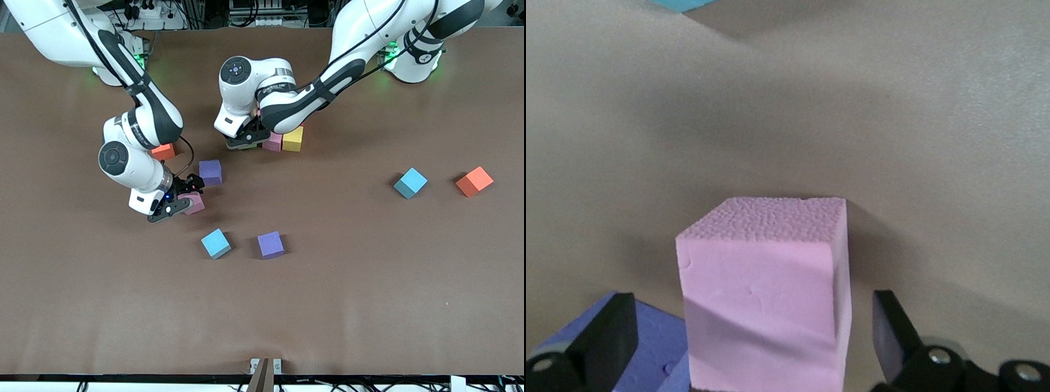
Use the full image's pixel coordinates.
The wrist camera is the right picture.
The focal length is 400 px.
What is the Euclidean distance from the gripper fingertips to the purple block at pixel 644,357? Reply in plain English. Straight-line range from the fingertips to the purple block at pixel 644,357: 7 cm.
